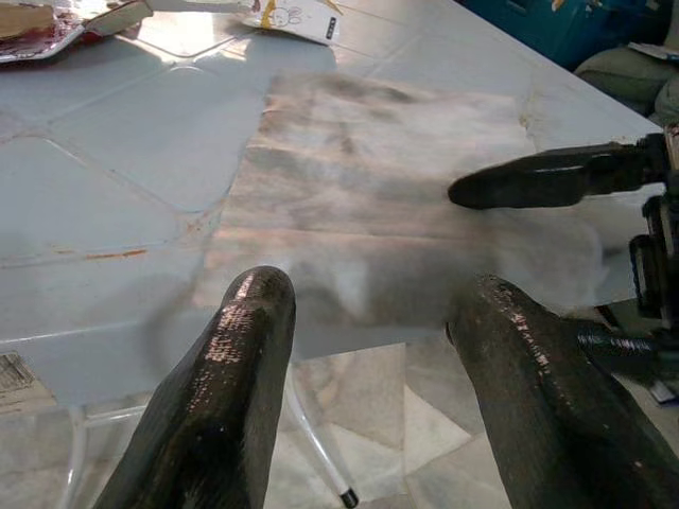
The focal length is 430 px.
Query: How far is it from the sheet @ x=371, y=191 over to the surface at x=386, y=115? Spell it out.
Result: Eight centimetres
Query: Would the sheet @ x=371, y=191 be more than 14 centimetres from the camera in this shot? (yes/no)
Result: Yes
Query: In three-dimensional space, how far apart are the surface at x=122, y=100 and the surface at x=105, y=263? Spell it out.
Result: Thirteen centimetres
